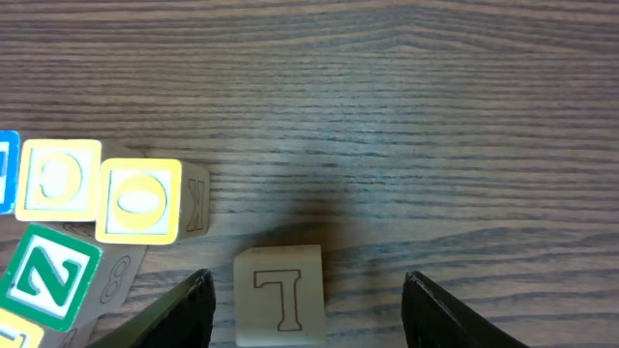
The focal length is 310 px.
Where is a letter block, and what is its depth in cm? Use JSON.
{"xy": [278, 272], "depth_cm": 10.6}
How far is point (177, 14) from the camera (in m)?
0.149
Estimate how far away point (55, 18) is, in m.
0.152
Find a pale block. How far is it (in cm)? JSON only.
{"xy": [22, 333], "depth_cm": 10.6}
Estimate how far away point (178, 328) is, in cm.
7.1
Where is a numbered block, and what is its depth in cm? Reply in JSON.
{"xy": [61, 162], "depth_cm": 11.2}
